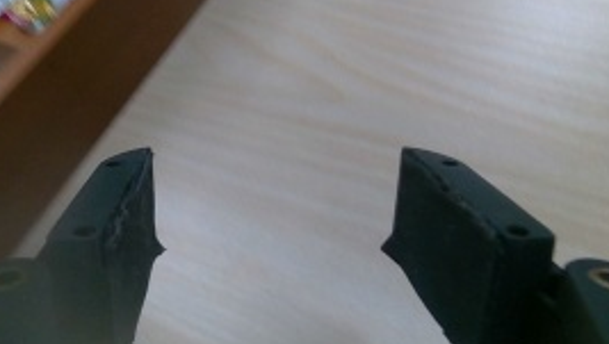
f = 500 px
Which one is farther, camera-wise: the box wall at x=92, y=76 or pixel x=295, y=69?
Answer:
pixel x=295, y=69
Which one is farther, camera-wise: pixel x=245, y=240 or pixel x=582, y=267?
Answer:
pixel x=245, y=240
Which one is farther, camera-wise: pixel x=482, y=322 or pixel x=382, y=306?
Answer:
pixel x=382, y=306
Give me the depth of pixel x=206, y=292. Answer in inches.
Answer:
about 6.1 in
